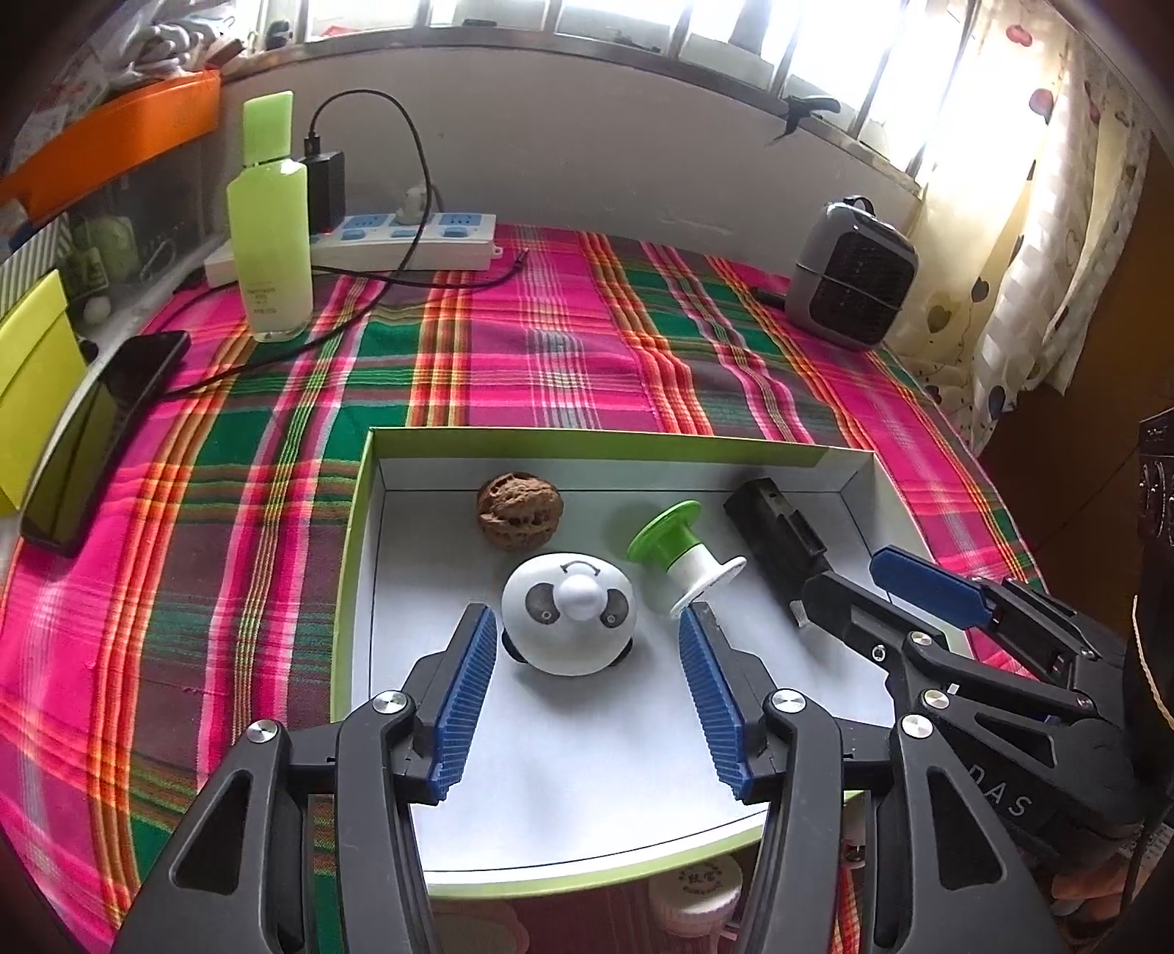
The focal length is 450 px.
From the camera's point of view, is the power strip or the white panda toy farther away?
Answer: the power strip
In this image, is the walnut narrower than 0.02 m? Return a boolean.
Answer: false
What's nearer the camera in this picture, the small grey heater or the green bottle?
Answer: the green bottle
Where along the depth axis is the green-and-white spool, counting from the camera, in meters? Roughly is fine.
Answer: 0.15 m
